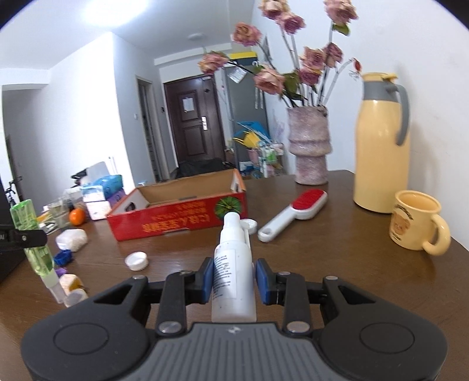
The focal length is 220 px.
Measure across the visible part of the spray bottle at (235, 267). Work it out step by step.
Real size ≈ 2.2 cm
Edge pixels: (214, 267), (252, 267)
Size in the image = 252 - 214 = 38 px
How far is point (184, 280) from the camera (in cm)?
9.2
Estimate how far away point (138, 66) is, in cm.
297.8
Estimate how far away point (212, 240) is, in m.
0.43
